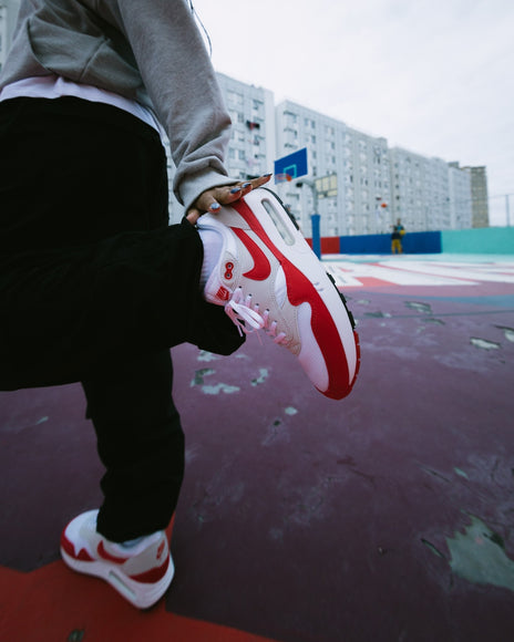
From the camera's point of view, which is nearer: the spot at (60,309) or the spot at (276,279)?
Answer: the spot at (60,309)
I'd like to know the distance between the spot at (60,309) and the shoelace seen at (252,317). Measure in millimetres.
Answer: 243 millimeters
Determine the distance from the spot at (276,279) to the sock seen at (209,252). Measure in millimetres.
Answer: 110 millimeters
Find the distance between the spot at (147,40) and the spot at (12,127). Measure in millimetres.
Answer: 223 millimeters
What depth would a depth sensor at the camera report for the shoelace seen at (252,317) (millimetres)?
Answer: 527 millimeters
